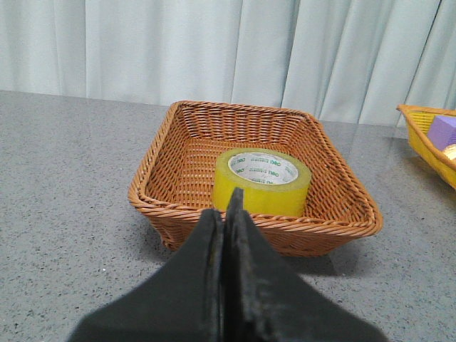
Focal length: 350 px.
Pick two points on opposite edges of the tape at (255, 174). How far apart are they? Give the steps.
Actual size ≈ 10.2 cm
Edge pixels: (215, 176), (308, 186)
Size in the image = √((308 - 215)² + (186 - 176)²) = 94 px
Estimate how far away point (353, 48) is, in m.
0.745
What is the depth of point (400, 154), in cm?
66.8
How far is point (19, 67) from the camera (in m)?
0.732
